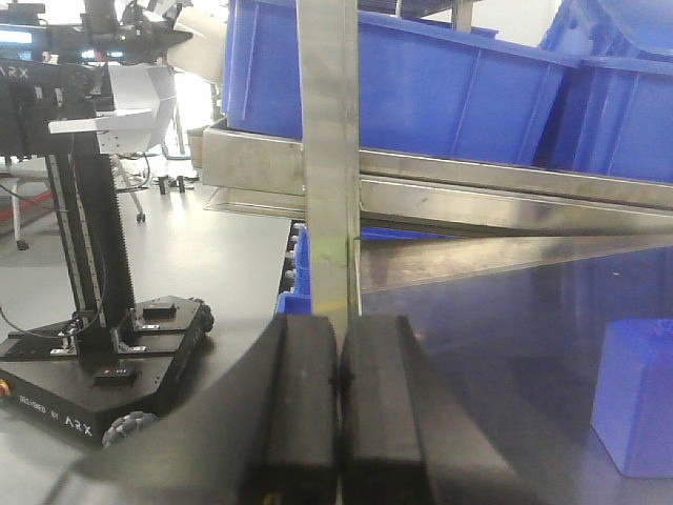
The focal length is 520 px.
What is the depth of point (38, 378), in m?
1.417
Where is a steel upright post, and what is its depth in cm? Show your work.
Pixel: (329, 159)
Opposite edges: (304, 175), (359, 174)
Size in pixels = √((359 − 304)² + (175 − 174)²) = 55 px
True size ≈ 6.0 cm
Depth = focal length × true size / size in pixels = 520 × 6.0 / 55 = 56.7 cm
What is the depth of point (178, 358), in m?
1.536
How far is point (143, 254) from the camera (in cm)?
228.1
